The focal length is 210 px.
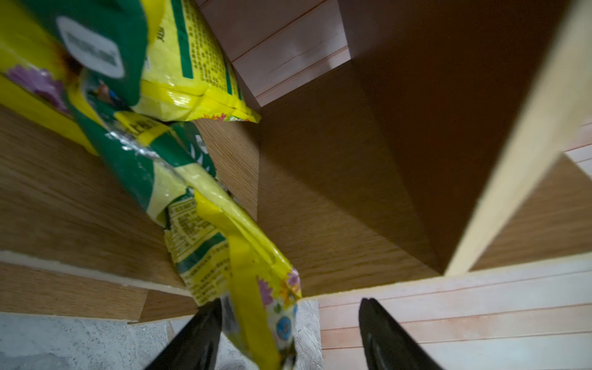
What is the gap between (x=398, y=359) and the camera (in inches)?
2.47

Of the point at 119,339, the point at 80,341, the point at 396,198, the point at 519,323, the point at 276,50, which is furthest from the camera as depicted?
the point at 519,323

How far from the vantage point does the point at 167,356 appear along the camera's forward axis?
60 mm

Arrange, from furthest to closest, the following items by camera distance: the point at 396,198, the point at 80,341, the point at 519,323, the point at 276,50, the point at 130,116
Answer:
the point at 519,323 > the point at 276,50 > the point at 80,341 > the point at 396,198 > the point at 130,116

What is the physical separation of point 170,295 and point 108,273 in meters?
0.152

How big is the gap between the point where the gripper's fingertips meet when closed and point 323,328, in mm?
809

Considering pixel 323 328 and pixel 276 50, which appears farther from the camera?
pixel 323 328

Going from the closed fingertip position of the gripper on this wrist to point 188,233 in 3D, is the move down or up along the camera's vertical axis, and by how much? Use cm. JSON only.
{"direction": "up", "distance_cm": 3.2}

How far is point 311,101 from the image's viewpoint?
26.2cm

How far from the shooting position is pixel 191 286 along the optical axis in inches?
4.08

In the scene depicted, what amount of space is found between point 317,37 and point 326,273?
324mm

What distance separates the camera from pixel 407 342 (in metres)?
0.065

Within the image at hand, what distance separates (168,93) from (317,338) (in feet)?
2.568

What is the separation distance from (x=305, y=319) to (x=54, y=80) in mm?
705

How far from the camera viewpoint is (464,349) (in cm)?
59.2

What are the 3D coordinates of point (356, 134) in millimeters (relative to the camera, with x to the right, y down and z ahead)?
(64, -50, 203)

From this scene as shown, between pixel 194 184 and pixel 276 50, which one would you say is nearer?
pixel 194 184

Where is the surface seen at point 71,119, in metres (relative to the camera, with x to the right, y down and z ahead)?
(-0.079, -0.024, 0.075)

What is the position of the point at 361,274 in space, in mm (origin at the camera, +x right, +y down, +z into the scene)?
(49, 55, 143)

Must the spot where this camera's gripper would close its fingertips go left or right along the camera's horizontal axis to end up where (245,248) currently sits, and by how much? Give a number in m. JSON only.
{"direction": "left", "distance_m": 0.020}

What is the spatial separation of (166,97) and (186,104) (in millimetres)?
11

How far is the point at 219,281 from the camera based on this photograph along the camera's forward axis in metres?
0.093

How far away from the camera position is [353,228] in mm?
160

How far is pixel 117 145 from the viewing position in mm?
72

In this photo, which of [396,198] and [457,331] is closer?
[396,198]

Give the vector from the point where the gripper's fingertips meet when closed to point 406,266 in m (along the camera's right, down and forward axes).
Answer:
(0.074, -0.004, 0.037)

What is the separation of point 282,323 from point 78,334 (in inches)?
9.37
